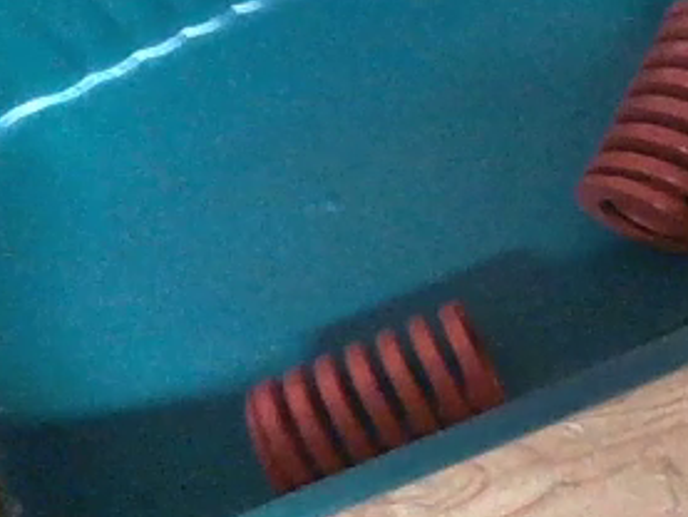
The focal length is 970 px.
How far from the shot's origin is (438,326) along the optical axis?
23.0cm

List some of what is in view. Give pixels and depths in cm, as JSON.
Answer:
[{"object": "thinner spring", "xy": [368, 396], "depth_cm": 20.4}, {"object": "teal bin", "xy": [232, 162], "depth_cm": 26.2}, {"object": "fatter spring", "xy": [684, 123], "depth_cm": 20.2}]

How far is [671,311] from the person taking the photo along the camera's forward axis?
0.218 metres

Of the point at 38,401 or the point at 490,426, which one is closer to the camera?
the point at 490,426

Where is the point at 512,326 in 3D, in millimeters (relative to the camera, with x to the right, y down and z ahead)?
(40, 16, 227)

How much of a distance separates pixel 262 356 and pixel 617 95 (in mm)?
110

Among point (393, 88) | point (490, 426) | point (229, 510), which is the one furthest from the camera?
point (393, 88)

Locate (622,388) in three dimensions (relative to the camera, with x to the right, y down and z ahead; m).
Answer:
(0.045, 0.021, 0.156)

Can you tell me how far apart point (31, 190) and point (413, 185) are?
0.111 metres

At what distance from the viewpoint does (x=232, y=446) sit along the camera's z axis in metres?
0.239

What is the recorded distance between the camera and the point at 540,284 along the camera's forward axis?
0.228 metres

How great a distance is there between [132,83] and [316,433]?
12.7 centimetres

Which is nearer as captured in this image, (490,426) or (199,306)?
(490,426)

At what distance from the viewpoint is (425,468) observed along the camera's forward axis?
0.530 ft

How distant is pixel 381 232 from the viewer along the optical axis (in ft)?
0.800

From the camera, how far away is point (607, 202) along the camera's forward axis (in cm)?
21.7

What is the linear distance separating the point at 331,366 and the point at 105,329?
0.077 m

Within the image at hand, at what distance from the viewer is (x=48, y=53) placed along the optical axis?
0.271 m
